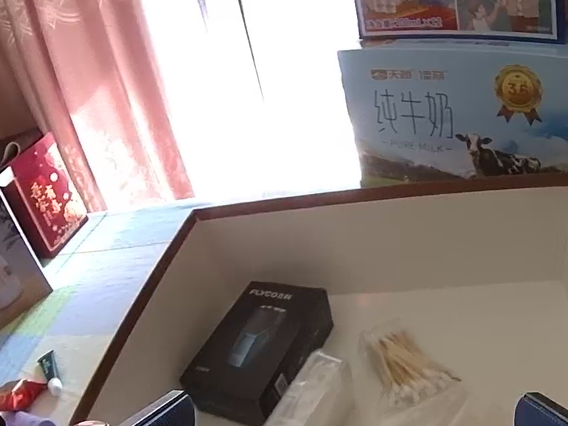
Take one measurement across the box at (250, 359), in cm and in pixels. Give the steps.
Actual size ≈ 13.7 cm
Edge pixels: (211, 413), (305, 287)
Size in the image = √((305 - 211)² + (413 - 287)²) = 157 px
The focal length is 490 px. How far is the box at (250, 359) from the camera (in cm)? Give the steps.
Distance from the camera = focal length · actual size / size in the image = 490 · 13.7 / 157 = 42.8 cm
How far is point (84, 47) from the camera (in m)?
1.328
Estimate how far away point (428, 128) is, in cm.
49.7
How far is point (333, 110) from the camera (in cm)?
167.4
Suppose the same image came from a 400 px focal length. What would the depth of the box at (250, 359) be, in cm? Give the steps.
Distance from the camera = focal length · actual size / size in the image = 400 · 13.7 / 157 = 34.9 cm
